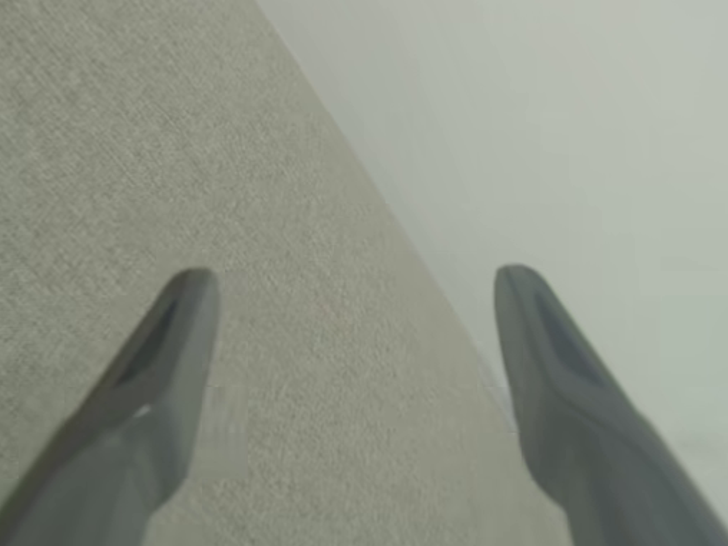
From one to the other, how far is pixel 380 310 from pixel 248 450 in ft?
0.500

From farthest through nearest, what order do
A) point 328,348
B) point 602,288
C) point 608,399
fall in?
1. point 602,288
2. point 328,348
3. point 608,399

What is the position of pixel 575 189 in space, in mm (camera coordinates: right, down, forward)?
(207, -82, 681)

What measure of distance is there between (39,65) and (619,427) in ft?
0.705

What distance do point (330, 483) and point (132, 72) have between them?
0.590 ft

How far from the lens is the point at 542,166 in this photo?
0.671 metres

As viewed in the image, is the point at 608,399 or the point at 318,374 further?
the point at 318,374

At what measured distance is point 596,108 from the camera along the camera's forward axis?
2.054 feet

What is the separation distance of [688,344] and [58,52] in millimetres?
738

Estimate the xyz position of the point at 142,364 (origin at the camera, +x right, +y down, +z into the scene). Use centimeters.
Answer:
(-2.7, 1.1, 8.8)

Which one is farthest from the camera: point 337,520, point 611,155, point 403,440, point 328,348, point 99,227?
point 611,155

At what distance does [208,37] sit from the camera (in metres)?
0.327

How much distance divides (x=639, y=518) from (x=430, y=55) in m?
0.592

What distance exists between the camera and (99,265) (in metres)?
0.219

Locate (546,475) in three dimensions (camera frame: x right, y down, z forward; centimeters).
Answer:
(2.2, 2.4, 8.4)

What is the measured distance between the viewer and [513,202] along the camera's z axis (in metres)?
0.700

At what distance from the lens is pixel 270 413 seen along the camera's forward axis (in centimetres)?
27.1

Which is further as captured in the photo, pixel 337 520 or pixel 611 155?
pixel 611 155

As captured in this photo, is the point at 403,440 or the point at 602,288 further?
the point at 602,288

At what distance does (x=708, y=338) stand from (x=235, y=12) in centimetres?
64.6

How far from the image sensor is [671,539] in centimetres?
6.4

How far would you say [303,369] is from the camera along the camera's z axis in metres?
0.300

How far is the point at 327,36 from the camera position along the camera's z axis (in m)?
0.619
